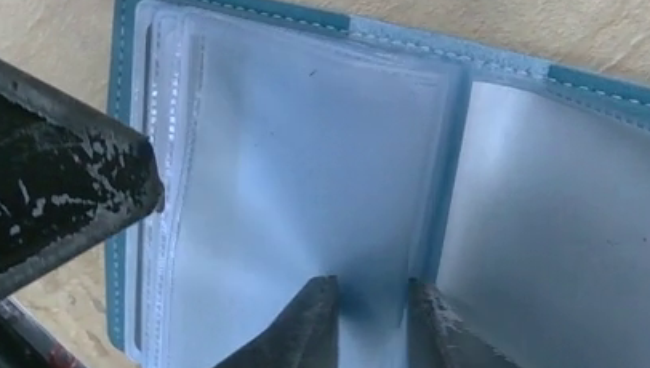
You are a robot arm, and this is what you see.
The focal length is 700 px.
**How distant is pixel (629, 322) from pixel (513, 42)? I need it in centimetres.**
5.9 centimeters

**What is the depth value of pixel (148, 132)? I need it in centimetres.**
16.2 centimeters

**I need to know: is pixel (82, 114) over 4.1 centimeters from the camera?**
Yes

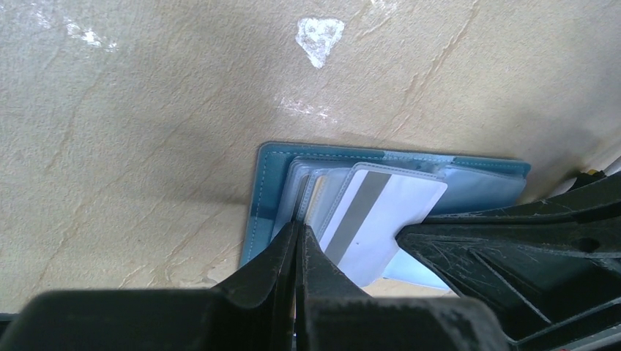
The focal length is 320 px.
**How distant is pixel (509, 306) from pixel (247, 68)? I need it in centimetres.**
16.8 centimeters

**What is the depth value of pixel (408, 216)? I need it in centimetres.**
17.0 centimeters

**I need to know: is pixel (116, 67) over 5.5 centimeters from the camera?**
Yes

